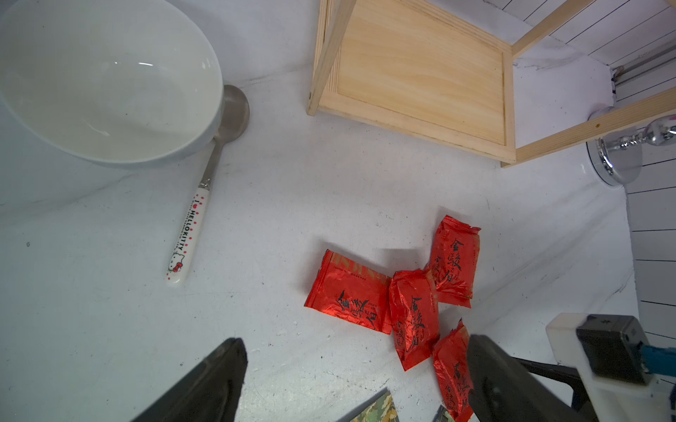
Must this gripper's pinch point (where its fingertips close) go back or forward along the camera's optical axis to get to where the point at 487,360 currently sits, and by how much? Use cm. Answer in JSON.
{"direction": "back", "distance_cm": 2.3}

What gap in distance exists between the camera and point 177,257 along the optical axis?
0.653ft

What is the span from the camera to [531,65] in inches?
16.49

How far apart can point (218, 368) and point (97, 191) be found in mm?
212

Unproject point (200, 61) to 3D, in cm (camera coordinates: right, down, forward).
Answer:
(-11.5, -10.9, 18.3)

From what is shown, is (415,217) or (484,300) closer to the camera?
(415,217)

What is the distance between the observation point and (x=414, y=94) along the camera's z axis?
292 millimetres

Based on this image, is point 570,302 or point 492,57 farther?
point 570,302

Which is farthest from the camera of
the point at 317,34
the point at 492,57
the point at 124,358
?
the point at 492,57

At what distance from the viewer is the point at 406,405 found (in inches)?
10.48

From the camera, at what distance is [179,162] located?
21.5 cm

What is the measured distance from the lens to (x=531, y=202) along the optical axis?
37.9 centimetres

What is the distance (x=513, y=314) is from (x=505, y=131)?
24.5 centimetres

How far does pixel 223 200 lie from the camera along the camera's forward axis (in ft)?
0.736

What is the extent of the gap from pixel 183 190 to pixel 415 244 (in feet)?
0.826

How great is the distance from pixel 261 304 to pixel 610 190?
2.165ft

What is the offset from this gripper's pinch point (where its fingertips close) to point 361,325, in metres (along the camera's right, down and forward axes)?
(0.014, 0.056, 0.143)

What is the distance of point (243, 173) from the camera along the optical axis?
0.765ft

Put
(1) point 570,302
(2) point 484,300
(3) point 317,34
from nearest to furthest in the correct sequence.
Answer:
1. (3) point 317,34
2. (2) point 484,300
3. (1) point 570,302

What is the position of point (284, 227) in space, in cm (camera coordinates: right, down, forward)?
(-6.5, 1.5, 24.1)

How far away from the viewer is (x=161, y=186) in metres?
0.208

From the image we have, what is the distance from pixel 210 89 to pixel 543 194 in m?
0.482

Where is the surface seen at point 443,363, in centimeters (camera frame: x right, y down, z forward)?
(3.3, 5.0, 8.3)

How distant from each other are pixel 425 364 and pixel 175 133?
34.7cm

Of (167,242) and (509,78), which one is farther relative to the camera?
(509,78)

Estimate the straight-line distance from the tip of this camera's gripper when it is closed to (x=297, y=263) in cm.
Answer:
15.6

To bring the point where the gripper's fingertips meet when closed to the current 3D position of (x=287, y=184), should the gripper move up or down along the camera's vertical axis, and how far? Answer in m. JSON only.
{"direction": "up", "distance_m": 0.077}
